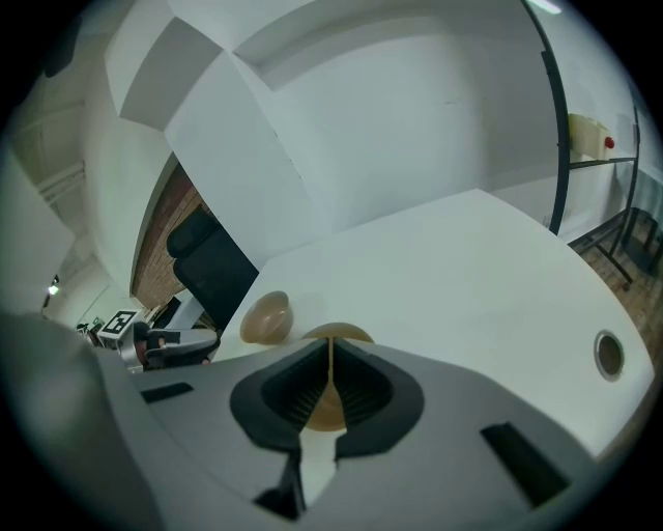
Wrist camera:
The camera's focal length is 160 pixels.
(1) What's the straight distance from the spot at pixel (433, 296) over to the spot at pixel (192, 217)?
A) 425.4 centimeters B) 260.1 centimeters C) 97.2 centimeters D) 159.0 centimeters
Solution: C) 97.2 centimeters
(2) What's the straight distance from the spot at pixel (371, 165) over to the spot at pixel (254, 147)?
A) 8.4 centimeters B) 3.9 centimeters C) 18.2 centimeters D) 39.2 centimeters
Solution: D) 39.2 centimeters
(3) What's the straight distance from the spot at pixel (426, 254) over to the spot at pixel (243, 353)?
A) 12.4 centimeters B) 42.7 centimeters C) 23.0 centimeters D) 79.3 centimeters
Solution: B) 42.7 centimeters
